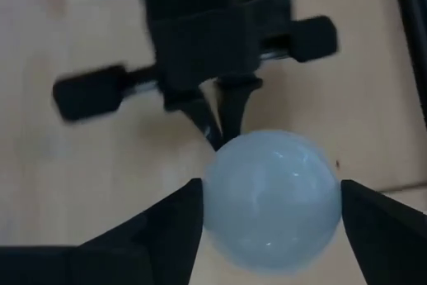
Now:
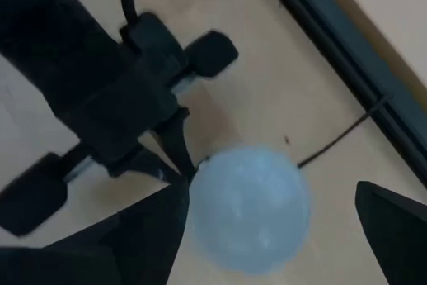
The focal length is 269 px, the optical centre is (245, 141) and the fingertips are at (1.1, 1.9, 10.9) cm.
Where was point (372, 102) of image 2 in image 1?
out of view
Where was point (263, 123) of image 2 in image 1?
[324, 135]
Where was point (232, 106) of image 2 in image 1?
[301, 104]
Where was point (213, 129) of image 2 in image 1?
[273, 117]
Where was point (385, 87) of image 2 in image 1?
out of view
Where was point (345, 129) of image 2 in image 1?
[405, 185]
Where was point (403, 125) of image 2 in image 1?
out of view
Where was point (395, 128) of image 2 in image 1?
out of view
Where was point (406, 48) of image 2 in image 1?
out of view
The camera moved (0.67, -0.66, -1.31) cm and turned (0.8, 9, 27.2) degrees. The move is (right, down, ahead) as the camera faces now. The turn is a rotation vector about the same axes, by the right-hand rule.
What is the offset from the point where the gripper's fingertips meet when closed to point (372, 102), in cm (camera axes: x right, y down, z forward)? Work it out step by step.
Same point in image 1: out of view, so can't triangulate
Depth by eye ~ 26.6 cm
Right of the camera = (x - centre x) * depth / focal length = (372 - 245) * 26.6 / 269 = 12.6 cm
Down from the camera = (y - centre y) * depth / focal length = (102 - 141) * 26.6 / 269 = -3.9 cm
Offset = (right, down, depth) - fingertips = (12.6, -3.9, 26.6) - (1.1, 1.9, 10.9) = (11.5, -5.8, 15.7) cm
If I closed now, would that point be between the fingertips? no
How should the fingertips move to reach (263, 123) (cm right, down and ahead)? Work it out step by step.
Same point in image 1: (324, 135)
Lens distortion: small
With the camera's turn undone = (324, 135) rotated by (-0.8, -9, -27.2) degrees = (271, 114)
Shift in y = 114 - 123 = -9 px, too small to triangulate
Depth by eye ~ 26.4 cm
Right of the camera = (x - centre x) * depth / focal length = (263 - 245) * 26.4 / 269 = 1.8 cm
Down from the camera = (y - centre y) * depth / focal length = (123 - 141) * 26.4 / 269 = -1.8 cm
Offset = (right, down, depth) - fingertips = (1.8, -1.8, 26.4) - (1.1, 1.9, 10.9) = (0.7, -3.7, 15.5) cm
If I closed now, would that point be between the fingertips? no
